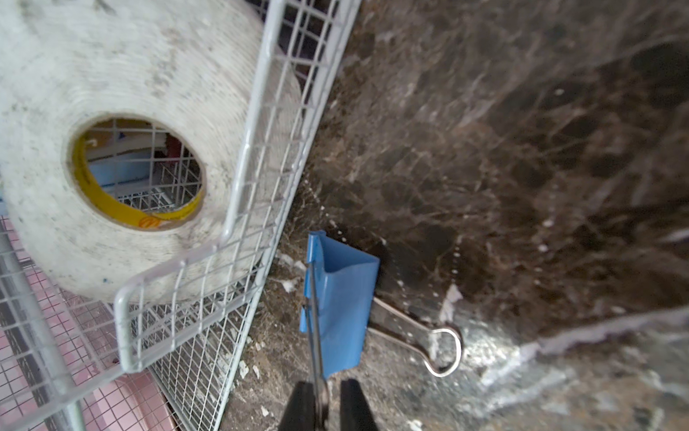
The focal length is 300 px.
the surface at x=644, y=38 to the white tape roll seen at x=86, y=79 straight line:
13.6 centimeters.
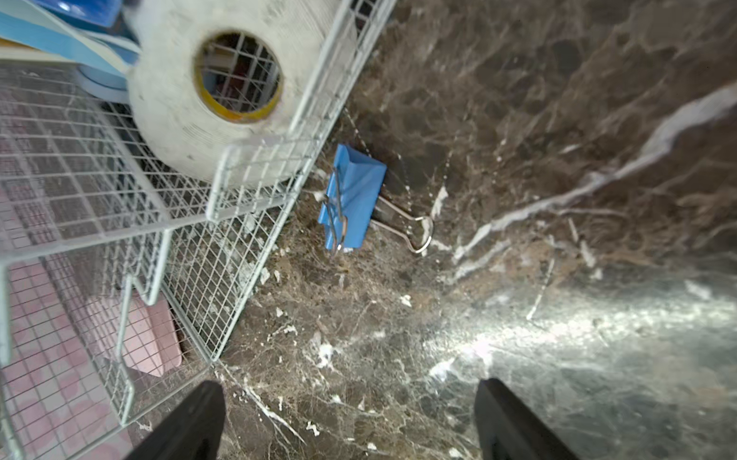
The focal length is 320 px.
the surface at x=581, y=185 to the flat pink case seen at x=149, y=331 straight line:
40.6 centimeters.
